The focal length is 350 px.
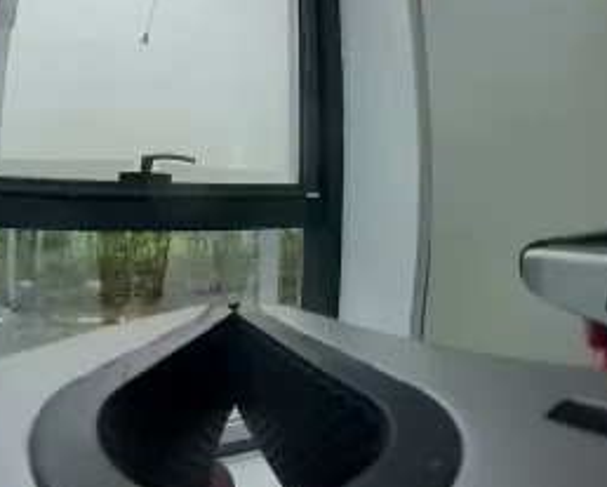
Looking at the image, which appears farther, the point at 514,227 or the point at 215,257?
the point at 215,257

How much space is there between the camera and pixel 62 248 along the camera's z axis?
712 mm

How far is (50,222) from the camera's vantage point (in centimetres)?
61.3

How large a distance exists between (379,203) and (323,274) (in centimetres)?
25.2

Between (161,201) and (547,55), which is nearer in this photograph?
(547,55)

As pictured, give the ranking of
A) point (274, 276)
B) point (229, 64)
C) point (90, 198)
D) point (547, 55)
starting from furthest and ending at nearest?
point (274, 276) → point (229, 64) → point (90, 198) → point (547, 55)

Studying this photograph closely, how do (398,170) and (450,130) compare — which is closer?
(450,130)

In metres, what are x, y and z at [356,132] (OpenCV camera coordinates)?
(0.131, -0.254, 0.815)

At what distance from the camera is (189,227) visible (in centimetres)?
76.1

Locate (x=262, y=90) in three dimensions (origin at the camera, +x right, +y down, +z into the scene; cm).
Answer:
(-9.8, -39.0, 84.8)

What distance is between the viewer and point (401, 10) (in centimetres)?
61.6

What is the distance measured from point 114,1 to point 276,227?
2.240ft

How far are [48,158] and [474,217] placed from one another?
2.753 ft

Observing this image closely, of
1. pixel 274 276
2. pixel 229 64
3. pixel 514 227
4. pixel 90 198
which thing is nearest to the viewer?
pixel 514 227

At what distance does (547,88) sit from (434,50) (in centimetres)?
23.5

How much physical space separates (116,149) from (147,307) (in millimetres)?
400

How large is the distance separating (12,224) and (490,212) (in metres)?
0.864

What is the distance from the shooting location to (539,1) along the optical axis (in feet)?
1.272

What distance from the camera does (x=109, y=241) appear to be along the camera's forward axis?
0.760 meters

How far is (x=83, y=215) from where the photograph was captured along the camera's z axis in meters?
0.643

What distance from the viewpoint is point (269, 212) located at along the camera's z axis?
2.789ft

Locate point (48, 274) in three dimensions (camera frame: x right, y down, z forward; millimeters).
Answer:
(-579, 103, 711)

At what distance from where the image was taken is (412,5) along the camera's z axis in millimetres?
594
